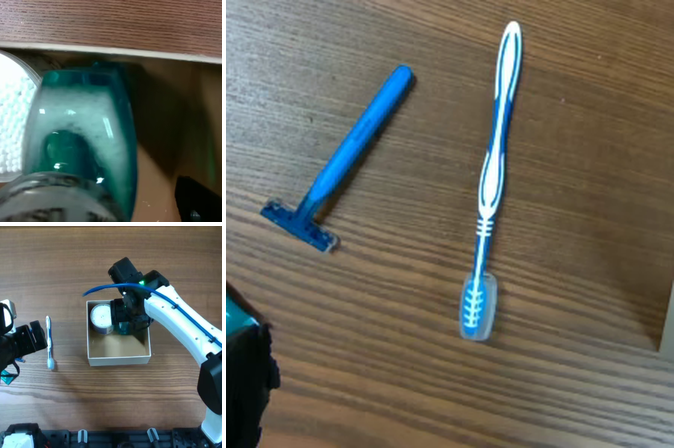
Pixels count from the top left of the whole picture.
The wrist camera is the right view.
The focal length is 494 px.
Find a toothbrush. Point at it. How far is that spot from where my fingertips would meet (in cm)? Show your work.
Where the fingertips would meet: at (506, 350), depth ≈ 9.5 cm
Toothbrush: at (491, 176), depth ≈ 28.7 cm
Ahead = object depth − fingertip depth = 28.7 − 9.5 = 19.2 cm
Right of the fingertips ≈ -1.0 cm
Down from the fingertips ≈ -3.4 cm
Distance = √(ahead² + right² + down²) = √(19.2² + (-1.0)² + (-3.4)²) = 19.5 cm
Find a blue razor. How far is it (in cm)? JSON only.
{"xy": [349, 148], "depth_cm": 26.6}
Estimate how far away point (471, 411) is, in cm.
29.1
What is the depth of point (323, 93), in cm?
28.0
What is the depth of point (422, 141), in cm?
28.9
